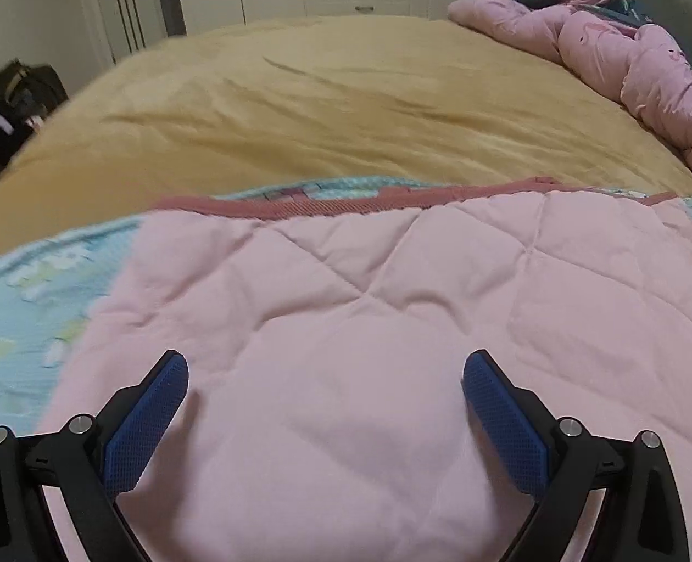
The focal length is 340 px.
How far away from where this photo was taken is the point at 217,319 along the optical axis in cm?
14.3

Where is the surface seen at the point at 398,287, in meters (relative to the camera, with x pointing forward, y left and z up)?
(0.154, -0.024, -0.003)

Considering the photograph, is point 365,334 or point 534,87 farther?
point 534,87

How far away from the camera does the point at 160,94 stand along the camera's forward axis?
52.1cm

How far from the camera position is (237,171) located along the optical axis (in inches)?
12.90

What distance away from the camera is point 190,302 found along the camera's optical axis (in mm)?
149

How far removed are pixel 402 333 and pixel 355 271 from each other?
0.040 metres

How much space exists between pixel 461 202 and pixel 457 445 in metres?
0.137

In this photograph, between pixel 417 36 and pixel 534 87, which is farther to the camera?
pixel 417 36

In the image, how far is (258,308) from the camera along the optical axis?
14.8 cm

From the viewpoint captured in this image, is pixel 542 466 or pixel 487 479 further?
pixel 487 479

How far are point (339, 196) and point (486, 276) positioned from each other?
169mm

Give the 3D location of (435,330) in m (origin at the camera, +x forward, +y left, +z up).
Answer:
(0.138, -0.037, -0.021)

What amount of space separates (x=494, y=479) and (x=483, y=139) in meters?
0.401

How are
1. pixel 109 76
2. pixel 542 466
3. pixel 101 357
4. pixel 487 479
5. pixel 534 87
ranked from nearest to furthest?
pixel 542 466
pixel 487 479
pixel 101 357
pixel 534 87
pixel 109 76

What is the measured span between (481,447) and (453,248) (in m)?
0.099

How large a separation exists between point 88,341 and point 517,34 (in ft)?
4.383

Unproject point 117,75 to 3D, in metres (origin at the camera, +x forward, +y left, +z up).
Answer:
(0.679, 0.656, 0.593)

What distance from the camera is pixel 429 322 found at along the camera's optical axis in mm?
141

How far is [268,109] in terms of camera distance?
42.5 cm

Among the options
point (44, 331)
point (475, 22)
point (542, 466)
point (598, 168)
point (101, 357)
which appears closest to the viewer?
point (542, 466)

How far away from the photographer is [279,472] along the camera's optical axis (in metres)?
0.098

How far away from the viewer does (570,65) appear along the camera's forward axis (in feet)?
2.403
